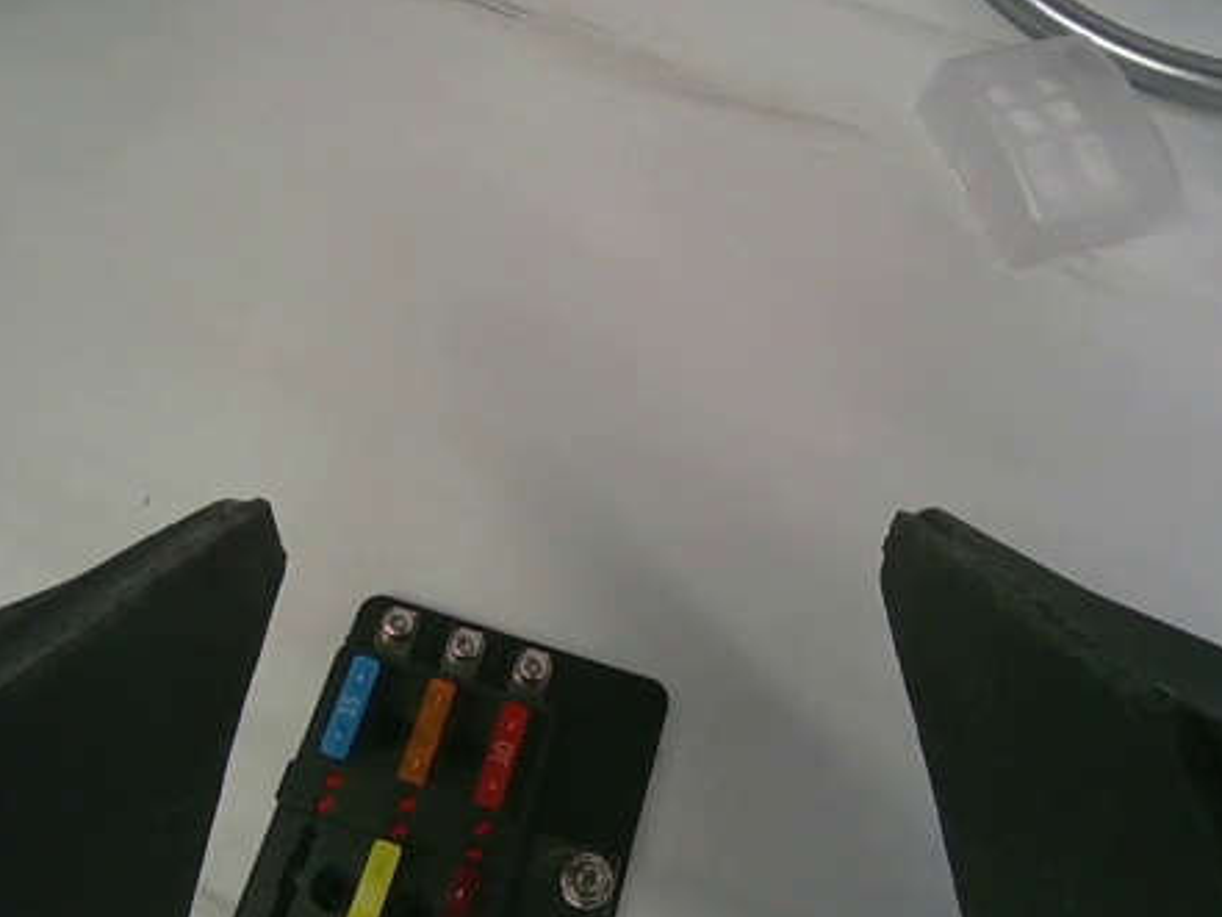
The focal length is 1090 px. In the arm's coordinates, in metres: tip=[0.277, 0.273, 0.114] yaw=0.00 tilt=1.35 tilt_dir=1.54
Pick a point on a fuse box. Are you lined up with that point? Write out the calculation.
Fuse box: pixel (441, 849)
Spot straight below the gripper: (530, 677)
Error right in the picture ≈ -0.017 m
Error up in the picture ≈ -0.035 m
Picture right, in the arm's axes = (cos(yaw), sin(yaw)) = (cos(0.00), sin(0.00)) = (1.000, 0.000)
Picture up, in the arm's axes = (-sin(yaw), cos(yaw)) = (0.000, 1.000)
Move = error right × picture right + error up × picture up = -0.017 × (1.000, 0.000) + (-0.035) × (0.000, 1.000) = (-0.017, -0.035) m
New position = tip + move = (0.277, 0.273) + (-0.017, -0.035) = (0.260, 0.238) m
Length of the move = √((-0.017)² + (-0.035)²) = 0.039 m
Lined up (within 0.02 m)? 0.039 ≥ 0.02, so no
